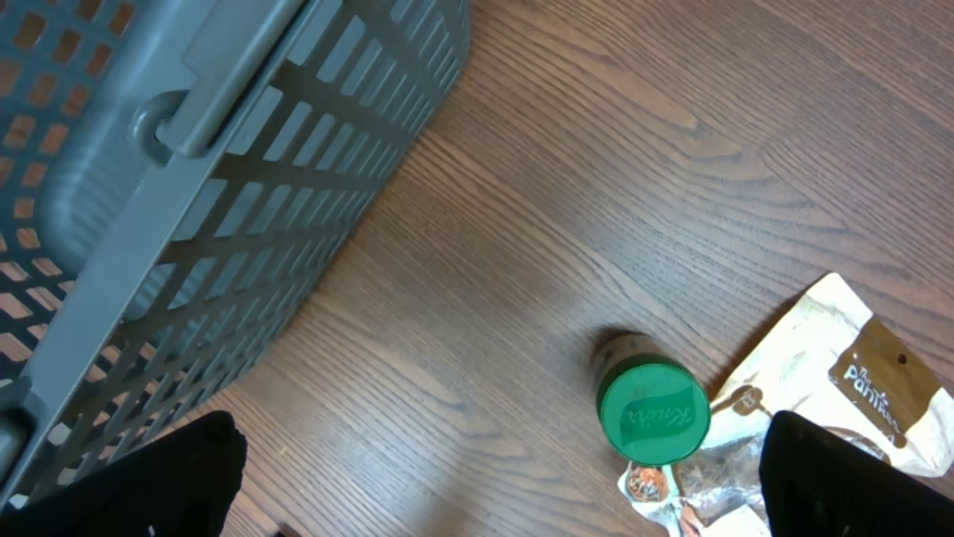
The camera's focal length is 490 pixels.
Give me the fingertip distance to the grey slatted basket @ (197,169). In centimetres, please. ~11.3 cm
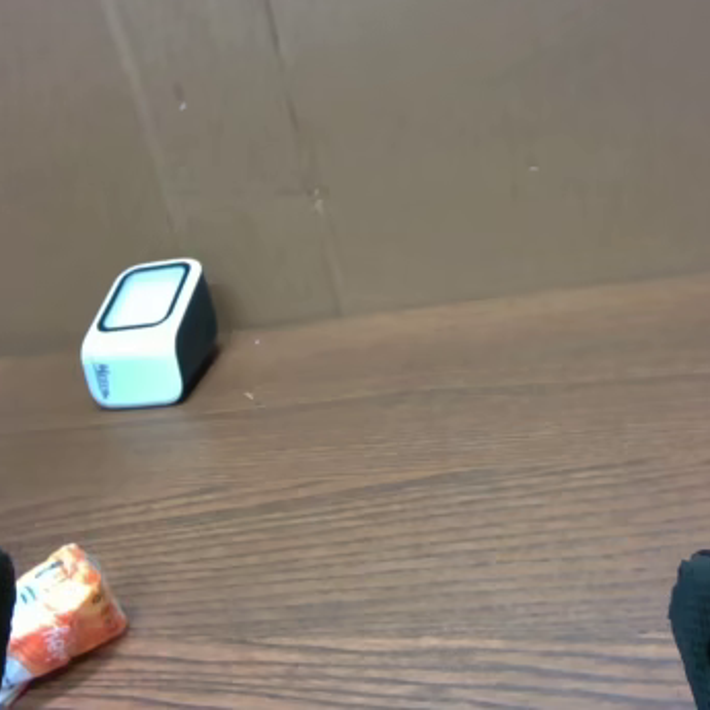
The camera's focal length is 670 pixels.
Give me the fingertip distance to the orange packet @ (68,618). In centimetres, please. ~27.6 cm
